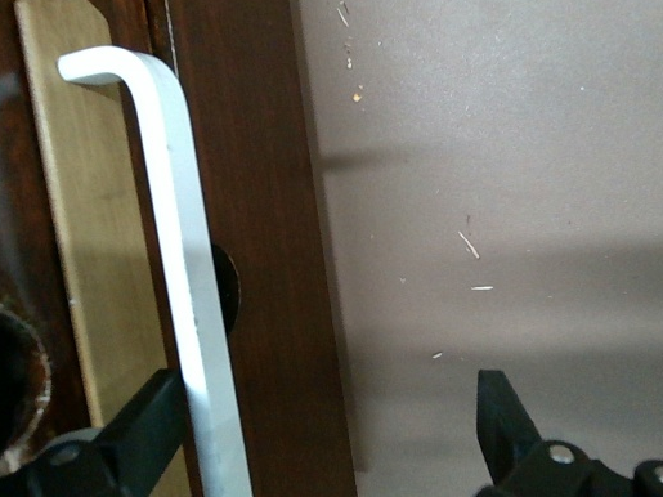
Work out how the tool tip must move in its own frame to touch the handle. 46 millimeters left / 93 millimeters up / 22 millimeters back
